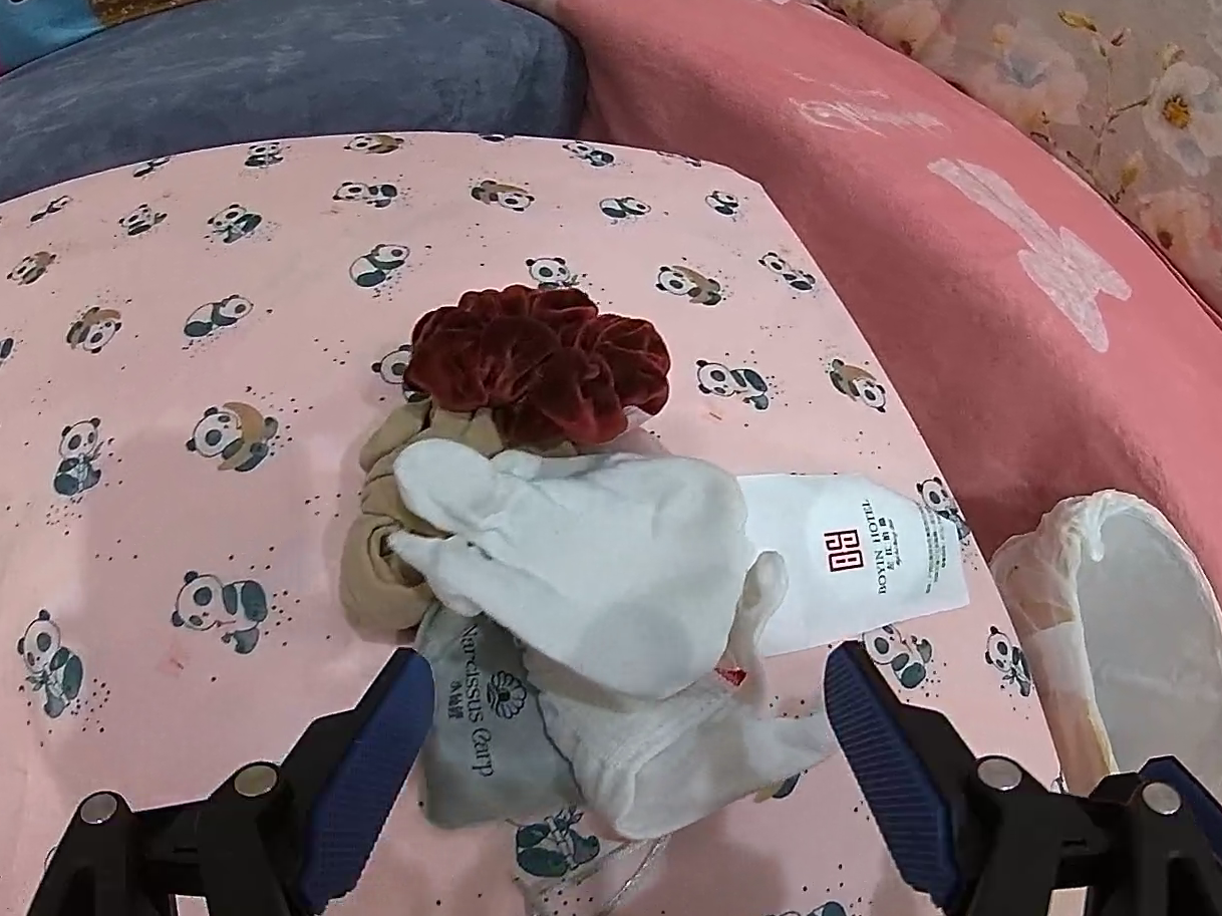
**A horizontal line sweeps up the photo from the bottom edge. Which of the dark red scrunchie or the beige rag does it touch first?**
the beige rag

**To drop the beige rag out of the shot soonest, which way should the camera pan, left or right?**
right

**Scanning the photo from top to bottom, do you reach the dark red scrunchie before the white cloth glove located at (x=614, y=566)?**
yes

